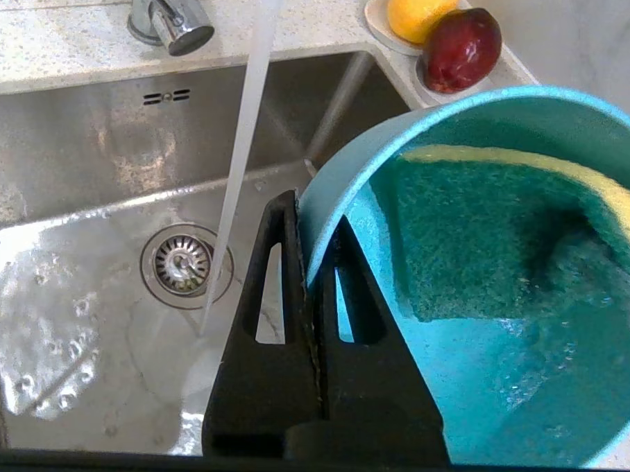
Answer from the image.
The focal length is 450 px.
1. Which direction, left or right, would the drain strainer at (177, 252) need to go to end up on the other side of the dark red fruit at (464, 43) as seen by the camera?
Right
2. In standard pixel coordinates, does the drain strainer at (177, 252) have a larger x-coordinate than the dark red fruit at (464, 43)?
No
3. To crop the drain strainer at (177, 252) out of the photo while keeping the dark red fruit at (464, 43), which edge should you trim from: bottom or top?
Bottom
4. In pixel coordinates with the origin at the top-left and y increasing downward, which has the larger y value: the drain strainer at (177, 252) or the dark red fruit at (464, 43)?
The drain strainer
